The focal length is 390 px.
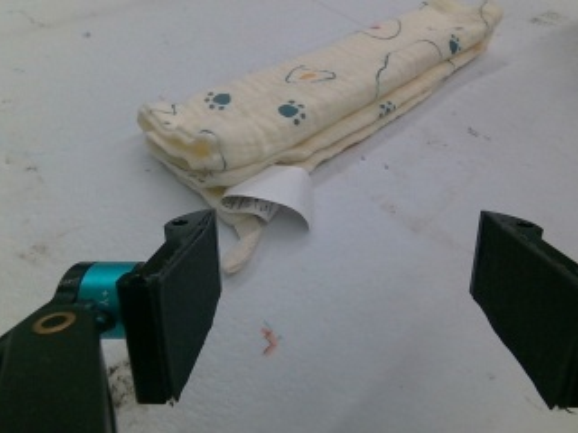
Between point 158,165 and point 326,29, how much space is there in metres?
0.204

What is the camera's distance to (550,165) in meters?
0.235

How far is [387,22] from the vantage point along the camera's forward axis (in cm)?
30.4

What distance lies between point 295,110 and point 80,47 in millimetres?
187

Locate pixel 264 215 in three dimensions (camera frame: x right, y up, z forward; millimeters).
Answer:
(-11, 0, 184)

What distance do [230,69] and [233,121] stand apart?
110mm

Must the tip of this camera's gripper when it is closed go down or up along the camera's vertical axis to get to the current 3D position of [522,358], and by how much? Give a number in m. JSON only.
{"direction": "down", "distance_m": 0.022}

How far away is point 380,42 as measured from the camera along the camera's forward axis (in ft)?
0.910

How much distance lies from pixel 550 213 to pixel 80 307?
229 mm

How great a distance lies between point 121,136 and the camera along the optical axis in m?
0.228

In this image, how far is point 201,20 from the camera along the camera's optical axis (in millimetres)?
327

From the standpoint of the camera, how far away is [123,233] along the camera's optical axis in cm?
18.4

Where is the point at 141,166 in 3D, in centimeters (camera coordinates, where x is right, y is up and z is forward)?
(-7.8, 2.6, 21.3)

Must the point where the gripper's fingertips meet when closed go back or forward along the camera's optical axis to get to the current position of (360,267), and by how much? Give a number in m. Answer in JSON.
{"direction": "forward", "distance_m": 0.066}

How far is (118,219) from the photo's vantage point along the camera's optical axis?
0.621 feet

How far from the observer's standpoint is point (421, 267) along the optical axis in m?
0.181

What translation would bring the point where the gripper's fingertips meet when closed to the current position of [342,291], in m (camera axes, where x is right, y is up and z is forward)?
(0.008, -0.025, 0.058)

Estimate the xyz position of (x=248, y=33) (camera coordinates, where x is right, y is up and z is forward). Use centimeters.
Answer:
(-3.3, 14.8, 31.8)

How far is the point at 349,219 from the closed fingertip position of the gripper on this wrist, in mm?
86

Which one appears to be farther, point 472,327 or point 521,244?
point 472,327

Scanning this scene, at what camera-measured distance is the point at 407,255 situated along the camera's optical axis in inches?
7.27

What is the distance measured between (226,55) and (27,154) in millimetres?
150

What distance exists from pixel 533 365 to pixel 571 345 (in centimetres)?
1.1

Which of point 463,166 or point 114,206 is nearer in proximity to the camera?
point 114,206

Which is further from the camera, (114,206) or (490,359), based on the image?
(114,206)

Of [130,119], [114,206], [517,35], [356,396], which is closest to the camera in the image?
[356,396]

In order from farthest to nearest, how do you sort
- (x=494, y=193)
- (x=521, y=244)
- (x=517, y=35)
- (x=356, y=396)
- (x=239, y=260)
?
(x=517, y=35), (x=494, y=193), (x=239, y=260), (x=356, y=396), (x=521, y=244)
